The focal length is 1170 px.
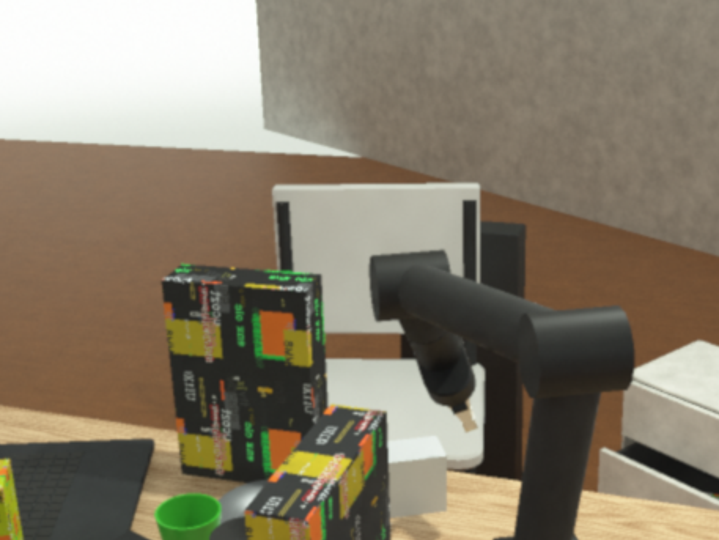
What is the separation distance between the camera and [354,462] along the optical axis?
1006 mm

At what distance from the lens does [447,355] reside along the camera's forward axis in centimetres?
123.8

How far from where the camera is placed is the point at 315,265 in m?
2.445

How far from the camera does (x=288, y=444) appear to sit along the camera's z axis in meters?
1.488

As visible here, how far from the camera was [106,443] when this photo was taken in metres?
1.621

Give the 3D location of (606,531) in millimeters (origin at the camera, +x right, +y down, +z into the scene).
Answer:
(294, 311, 1399)

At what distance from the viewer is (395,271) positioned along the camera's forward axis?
1.137 m

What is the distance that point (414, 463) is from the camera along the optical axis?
142.0cm

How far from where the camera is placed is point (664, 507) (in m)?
1.444

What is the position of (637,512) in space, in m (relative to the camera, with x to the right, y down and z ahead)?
(0.339, 0.295, 1.436)

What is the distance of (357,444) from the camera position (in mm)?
1023
